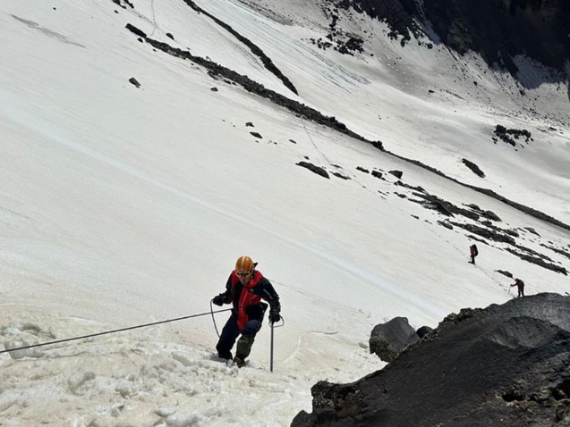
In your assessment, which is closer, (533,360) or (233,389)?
(533,360)

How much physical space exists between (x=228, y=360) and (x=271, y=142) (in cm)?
2054

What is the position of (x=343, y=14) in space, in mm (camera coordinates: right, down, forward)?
(7703, -26536, 76833)

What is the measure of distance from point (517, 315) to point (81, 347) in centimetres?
342

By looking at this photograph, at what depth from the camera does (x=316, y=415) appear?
367 centimetres

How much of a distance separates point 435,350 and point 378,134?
44366mm

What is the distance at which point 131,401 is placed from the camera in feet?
13.4

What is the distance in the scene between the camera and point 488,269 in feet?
64.5

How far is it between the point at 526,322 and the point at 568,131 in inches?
2757

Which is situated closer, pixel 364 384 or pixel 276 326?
pixel 364 384

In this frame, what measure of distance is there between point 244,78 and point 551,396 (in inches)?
1398

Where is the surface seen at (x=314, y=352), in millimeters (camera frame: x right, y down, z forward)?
(368, 1752, 7237)

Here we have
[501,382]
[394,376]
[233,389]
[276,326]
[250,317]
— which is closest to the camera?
[501,382]

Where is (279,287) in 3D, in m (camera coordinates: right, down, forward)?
(-0.09, 1.25, 9.69)

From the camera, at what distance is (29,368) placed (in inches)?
169

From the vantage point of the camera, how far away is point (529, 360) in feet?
10.2

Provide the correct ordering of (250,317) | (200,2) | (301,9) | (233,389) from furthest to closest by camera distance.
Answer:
(301,9) > (200,2) > (250,317) > (233,389)

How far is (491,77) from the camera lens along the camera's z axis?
81.8m

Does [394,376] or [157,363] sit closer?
[394,376]

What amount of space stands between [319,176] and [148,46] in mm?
16732

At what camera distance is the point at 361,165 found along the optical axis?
97.1 feet

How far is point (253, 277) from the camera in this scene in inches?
231

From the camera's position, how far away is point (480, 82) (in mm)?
79091
